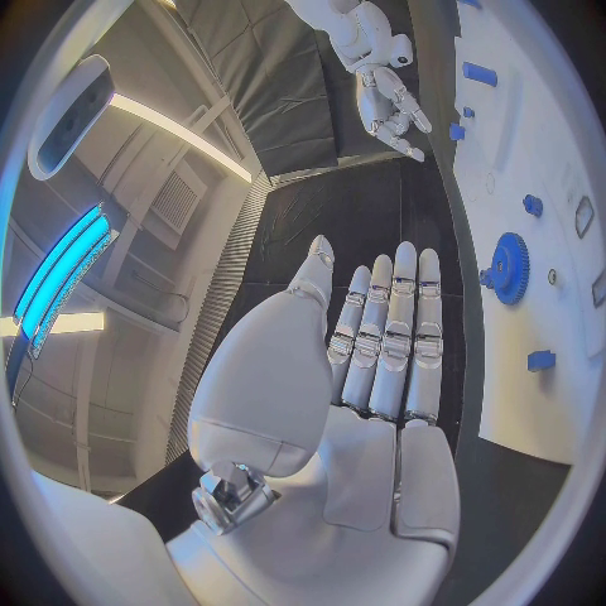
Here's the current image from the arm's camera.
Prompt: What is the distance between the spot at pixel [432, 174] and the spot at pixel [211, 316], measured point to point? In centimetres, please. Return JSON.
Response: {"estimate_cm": 175.1}

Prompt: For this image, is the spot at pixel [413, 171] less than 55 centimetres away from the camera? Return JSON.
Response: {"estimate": false}

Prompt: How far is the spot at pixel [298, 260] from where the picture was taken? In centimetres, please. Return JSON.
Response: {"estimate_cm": 95.8}

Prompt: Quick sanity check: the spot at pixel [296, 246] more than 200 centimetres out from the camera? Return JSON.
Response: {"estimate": false}

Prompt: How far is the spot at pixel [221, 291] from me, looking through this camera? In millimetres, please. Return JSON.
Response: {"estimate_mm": 1289}

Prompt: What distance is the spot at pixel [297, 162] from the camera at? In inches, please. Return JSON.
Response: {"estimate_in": 44.6}

